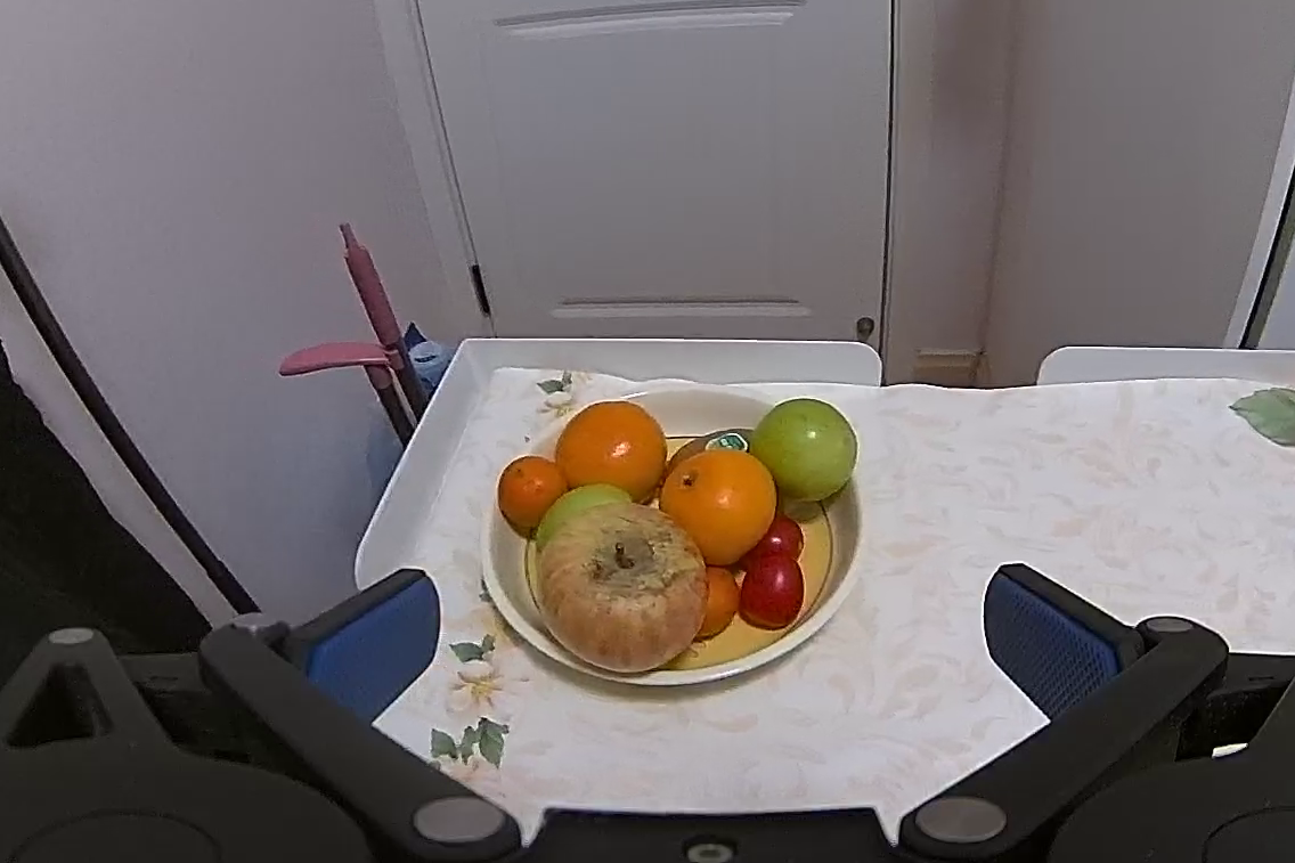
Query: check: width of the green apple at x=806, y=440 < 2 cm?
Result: Nope.
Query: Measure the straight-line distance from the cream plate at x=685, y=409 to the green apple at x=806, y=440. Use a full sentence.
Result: Going straight from the cream plate at x=685, y=409 to the green apple at x=806, y=440 covers 10.8 cm.
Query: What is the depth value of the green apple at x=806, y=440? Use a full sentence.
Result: The camera sees the green apple at x=806, y=440 at a depth of 41.6 cm.
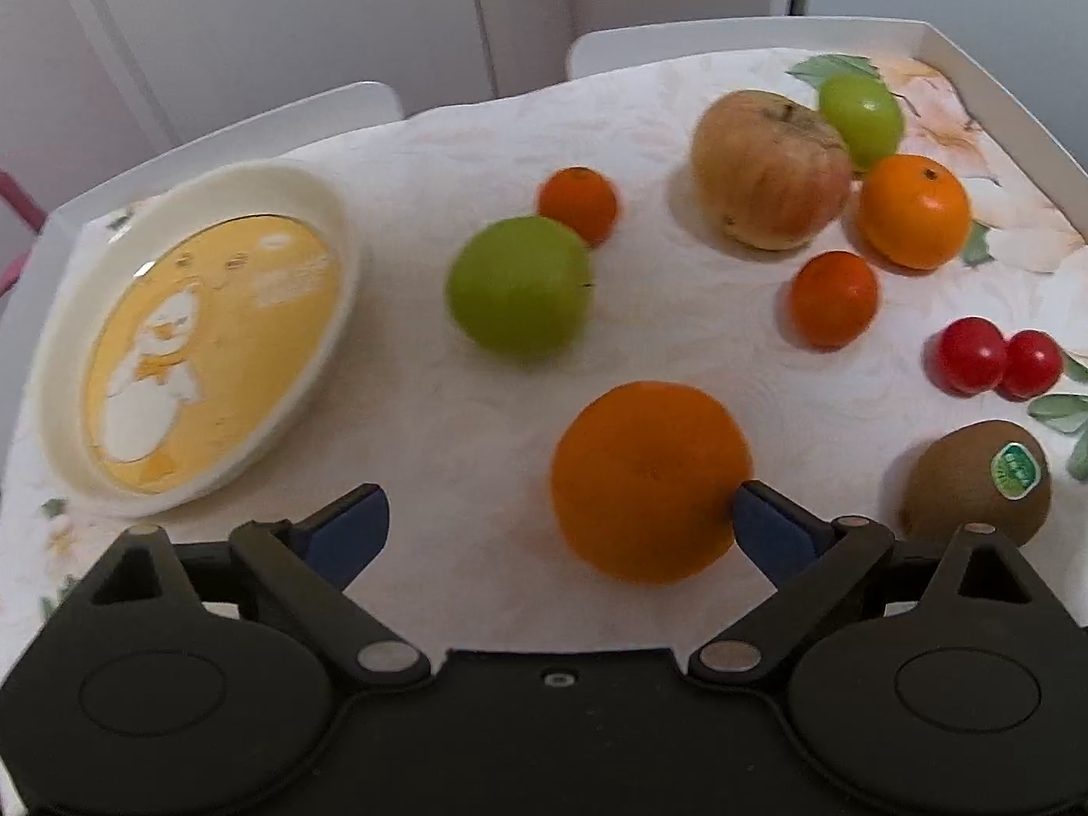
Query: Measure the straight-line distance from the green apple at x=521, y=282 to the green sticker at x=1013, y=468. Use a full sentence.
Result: Going straight from the green apple at x=521, y=282 to the green sticker at x=1013, y=468 covers 18.3 cm.
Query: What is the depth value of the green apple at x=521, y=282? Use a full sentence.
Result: The camera sees the green apple at x=521, y=282 at a depth of 19.8 cm.
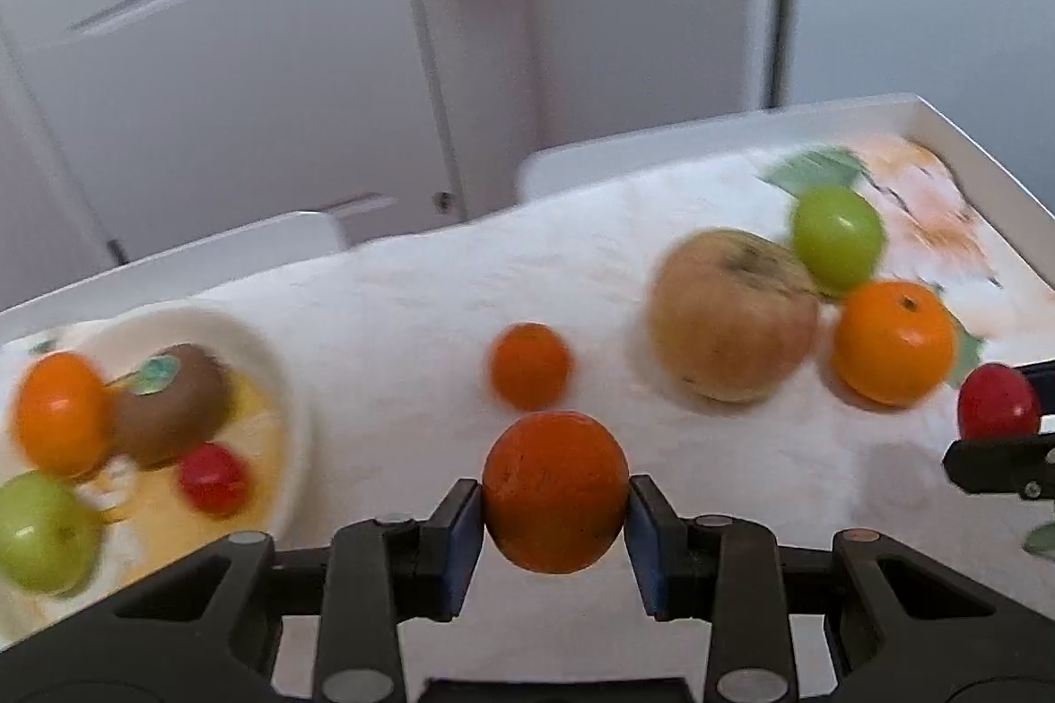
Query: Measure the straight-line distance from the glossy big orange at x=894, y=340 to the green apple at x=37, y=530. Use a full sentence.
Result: Going straight from the glossy big orange at x=894, y=340 to the green apple at x=37, y=530 covers 36.1 cm.
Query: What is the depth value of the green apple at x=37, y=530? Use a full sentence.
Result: The camera sees the green apple at x=37, y=530 at a depth of 20.5 cm.
